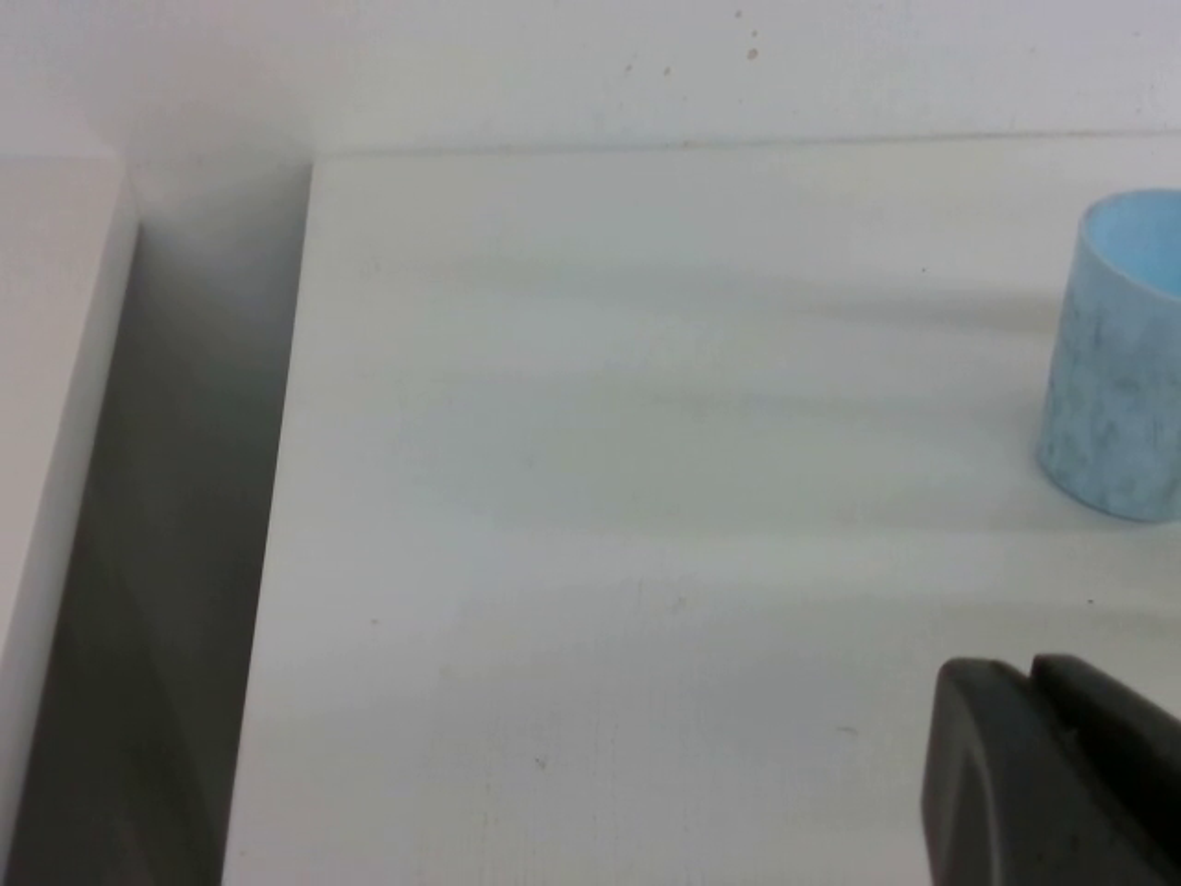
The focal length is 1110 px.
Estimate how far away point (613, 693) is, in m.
0.311
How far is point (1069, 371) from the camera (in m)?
0.356
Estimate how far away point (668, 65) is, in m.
0.584
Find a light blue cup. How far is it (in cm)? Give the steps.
Location: (1115, 360)
Edges: (1109, 198), (1109, 514)
Size in the image = 514 - 198 = 316 px
Physical size: about 10.2 cm
Depth = focal length * physical size / size in the image = 1110 * 10.2 / 316 = 35.8 cm
